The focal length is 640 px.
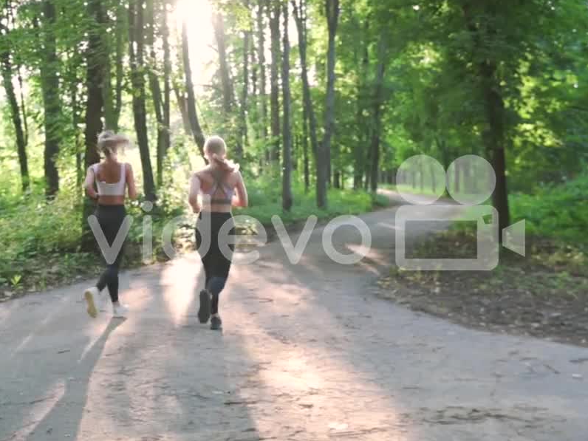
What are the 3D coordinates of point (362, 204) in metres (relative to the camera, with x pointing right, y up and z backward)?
(3.50, 0.83, -32.43)

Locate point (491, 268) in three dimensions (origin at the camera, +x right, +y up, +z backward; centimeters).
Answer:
(356, -86, -1140)

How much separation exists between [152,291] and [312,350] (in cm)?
398

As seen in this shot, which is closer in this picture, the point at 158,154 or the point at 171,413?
the point at 171,413

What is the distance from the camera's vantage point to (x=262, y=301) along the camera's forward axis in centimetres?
885

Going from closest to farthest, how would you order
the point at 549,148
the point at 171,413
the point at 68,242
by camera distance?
the point at 171,413 < the point at 68,242 < the point at 549,148

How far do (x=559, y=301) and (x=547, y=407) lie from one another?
4.39 metres

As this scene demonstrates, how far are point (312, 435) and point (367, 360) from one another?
6.45ft

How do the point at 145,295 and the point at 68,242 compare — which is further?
the point at 68,242

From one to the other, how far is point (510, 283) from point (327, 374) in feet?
18.1

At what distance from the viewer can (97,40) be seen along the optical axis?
12.2 m

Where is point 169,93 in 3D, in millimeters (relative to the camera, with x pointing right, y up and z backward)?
(-4446, 4547, -22784)

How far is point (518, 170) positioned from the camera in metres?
16.5

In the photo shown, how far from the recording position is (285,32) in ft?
76.5

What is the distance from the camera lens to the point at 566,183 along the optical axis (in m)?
20.6

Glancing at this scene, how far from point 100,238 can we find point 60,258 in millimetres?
4750

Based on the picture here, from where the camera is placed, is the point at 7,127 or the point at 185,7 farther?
the point at 7,127

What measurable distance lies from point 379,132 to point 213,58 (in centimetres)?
1069

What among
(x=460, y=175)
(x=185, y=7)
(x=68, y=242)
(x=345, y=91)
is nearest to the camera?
(x=68, y=242)

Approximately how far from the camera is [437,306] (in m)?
8.67

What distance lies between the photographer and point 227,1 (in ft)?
58.1

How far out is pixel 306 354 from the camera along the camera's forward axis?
6.11m

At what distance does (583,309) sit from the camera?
26.3 ft
